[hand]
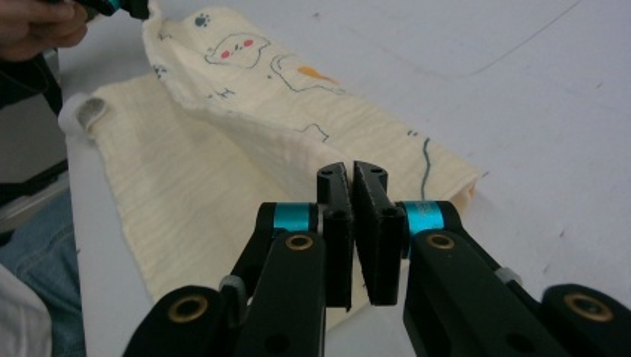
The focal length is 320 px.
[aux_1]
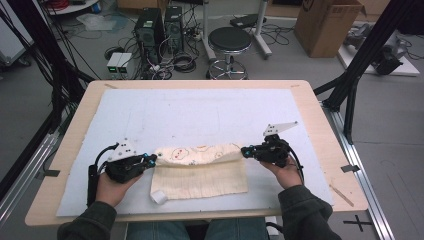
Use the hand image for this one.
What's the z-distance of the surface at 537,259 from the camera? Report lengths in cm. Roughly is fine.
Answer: 14 centimetres
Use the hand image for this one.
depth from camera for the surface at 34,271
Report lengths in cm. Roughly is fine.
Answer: 32 centimetres
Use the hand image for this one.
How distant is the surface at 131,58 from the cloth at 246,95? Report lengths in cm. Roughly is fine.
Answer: 20 centimetres
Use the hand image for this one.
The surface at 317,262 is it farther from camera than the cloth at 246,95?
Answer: no
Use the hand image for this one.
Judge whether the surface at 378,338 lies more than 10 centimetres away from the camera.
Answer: yes
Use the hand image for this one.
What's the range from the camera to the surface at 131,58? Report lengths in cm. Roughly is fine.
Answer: 36 centimetres
